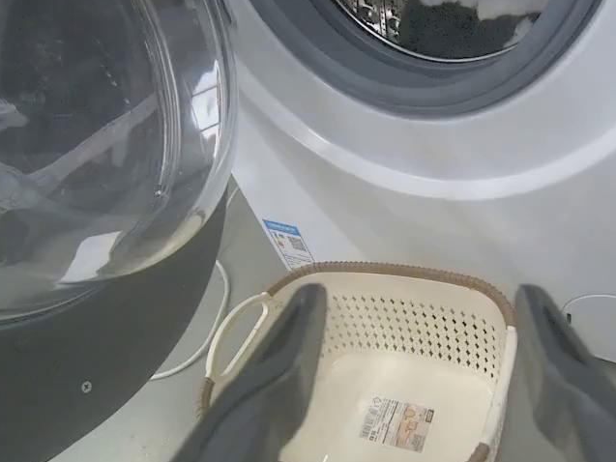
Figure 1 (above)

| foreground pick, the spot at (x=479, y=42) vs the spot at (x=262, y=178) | spot at (x=479, y=42) |
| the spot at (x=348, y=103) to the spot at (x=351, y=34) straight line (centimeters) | 7.2 |
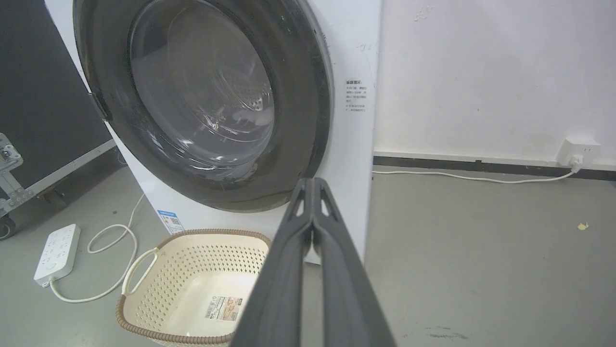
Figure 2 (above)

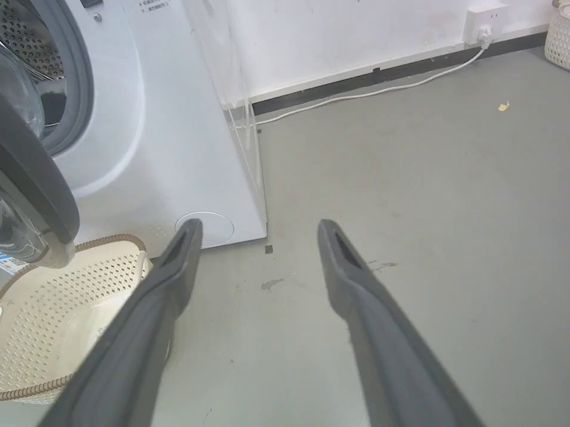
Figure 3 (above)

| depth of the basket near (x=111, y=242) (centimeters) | 49.9 |
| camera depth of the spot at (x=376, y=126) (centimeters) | 81.3 |
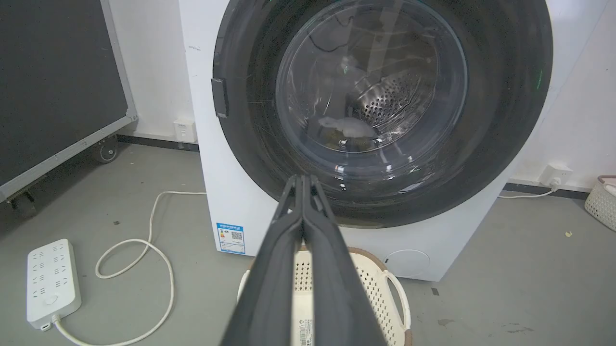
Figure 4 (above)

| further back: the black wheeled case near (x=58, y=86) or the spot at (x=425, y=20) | black wheeled case near (x=58, y=86) |
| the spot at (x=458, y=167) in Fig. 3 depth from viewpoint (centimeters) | 67.3 |
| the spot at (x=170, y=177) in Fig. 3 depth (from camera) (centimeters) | 44.7 |
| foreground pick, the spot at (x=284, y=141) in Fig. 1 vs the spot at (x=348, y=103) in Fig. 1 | spot at (x=348, y=103) in Fig. 1 |
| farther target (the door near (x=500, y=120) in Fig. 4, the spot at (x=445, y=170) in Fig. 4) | spot at (x=445, y=170) in Fig. 4 |
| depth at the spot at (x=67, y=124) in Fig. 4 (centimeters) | 76.0 |
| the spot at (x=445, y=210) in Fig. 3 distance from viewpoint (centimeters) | 60.7 |
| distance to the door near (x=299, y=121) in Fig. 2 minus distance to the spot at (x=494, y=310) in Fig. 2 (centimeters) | -16.4 |
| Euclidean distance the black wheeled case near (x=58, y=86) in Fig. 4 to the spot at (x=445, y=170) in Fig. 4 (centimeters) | 109.8 |
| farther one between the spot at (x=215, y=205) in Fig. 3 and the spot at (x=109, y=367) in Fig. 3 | spot at (x=215, y=205) in Fig. 3 |
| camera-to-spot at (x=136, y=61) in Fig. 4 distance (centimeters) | 93.5 |
